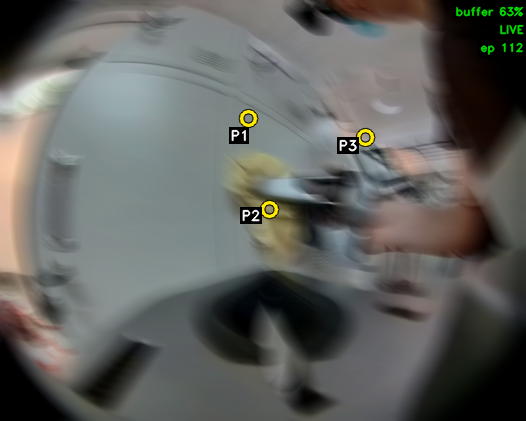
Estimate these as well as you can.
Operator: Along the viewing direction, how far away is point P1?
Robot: 207 mm
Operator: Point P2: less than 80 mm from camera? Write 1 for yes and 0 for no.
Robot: 0
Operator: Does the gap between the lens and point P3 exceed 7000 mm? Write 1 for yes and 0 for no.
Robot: 0
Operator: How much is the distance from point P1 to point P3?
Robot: 5636 mm
